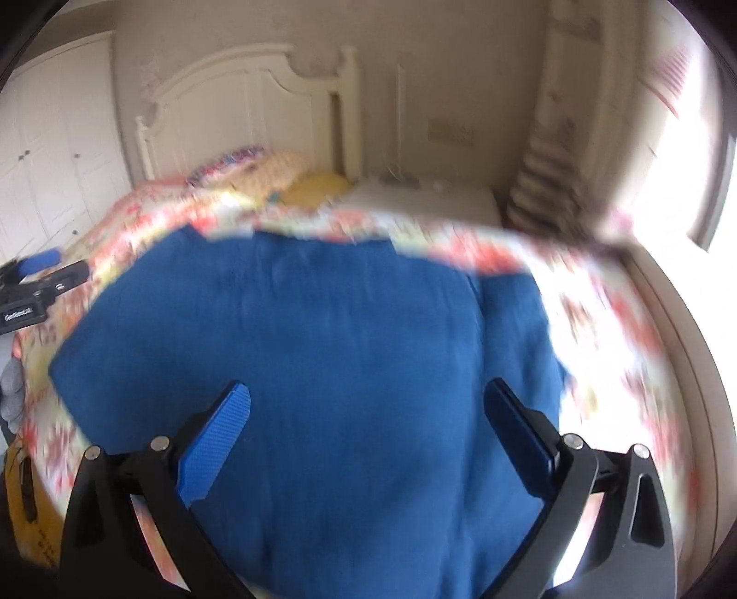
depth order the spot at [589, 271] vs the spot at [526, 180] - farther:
The spot at [526, 180]
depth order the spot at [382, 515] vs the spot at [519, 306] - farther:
The spot at [519, 306]
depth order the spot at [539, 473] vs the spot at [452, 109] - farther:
The spot at [452, 109]
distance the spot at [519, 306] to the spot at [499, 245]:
21.1 cm
